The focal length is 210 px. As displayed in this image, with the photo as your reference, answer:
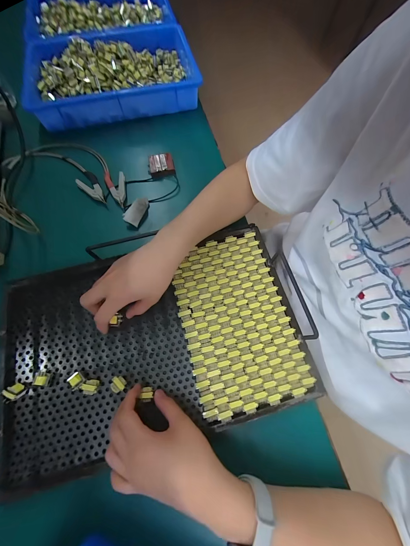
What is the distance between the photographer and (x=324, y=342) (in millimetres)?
333

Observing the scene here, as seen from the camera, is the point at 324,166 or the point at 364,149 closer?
the point at 364,149

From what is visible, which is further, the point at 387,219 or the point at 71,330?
the point at 71,330

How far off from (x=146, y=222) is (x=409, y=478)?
48.4 cm

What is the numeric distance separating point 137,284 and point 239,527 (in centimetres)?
26.0

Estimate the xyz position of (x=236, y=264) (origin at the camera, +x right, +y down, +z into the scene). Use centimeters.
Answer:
(5.1, -1.4, 34.6)

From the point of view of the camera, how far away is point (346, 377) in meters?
0.301

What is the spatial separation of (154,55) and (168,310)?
2.188ft

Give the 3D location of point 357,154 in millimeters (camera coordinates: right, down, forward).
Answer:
(146, -114, 203)

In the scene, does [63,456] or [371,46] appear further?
[63,456]

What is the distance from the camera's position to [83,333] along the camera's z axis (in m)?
0.321

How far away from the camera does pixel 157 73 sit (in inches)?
22.14

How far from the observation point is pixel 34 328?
1.052ft

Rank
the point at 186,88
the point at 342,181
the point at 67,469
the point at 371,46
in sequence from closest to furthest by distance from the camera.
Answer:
the point at 371,46 < the point at 342,181 < the point at 67,469 < the point at 186,88

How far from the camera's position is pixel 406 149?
0.174 metres

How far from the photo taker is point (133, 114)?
0.490m

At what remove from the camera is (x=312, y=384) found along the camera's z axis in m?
0.285

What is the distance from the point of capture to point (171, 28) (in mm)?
566

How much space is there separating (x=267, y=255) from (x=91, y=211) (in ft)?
1.125

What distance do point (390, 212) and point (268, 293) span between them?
176 millimetres

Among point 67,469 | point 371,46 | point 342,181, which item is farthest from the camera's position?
point 67,469

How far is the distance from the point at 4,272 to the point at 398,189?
0.527 metres

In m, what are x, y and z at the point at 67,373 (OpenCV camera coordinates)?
(-0.194, 0.142, 0.300)
